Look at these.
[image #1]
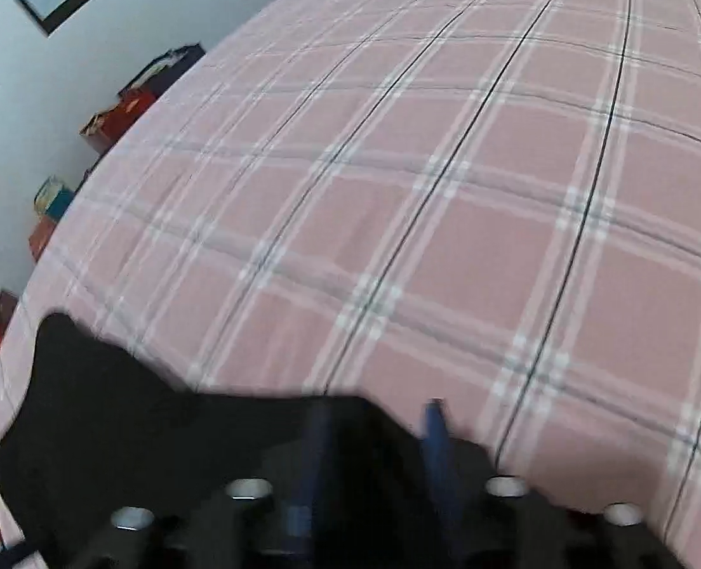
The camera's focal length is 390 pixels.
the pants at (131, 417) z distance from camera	19.5 cm
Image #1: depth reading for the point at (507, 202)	18.0 cm
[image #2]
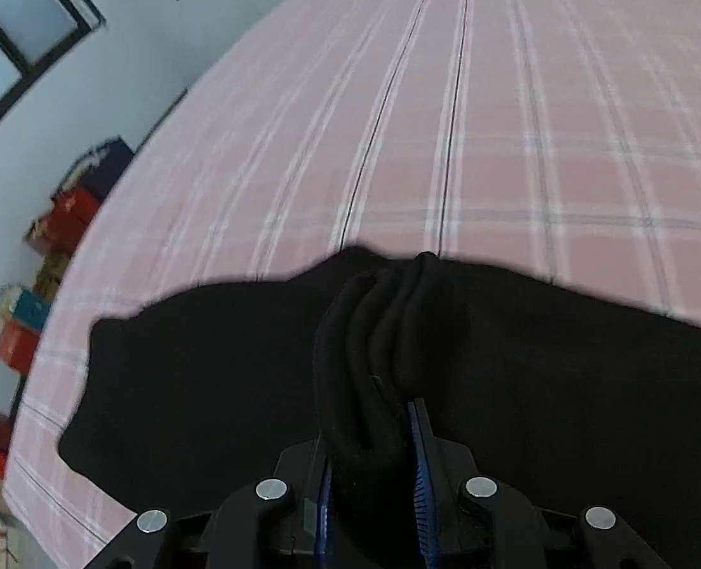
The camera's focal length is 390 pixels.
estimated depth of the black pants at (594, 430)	15.8 cm
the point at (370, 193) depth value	32.4 cm
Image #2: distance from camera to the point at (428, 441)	9.2 cm
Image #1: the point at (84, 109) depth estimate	156.2 cm
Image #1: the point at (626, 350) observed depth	12.4 cm
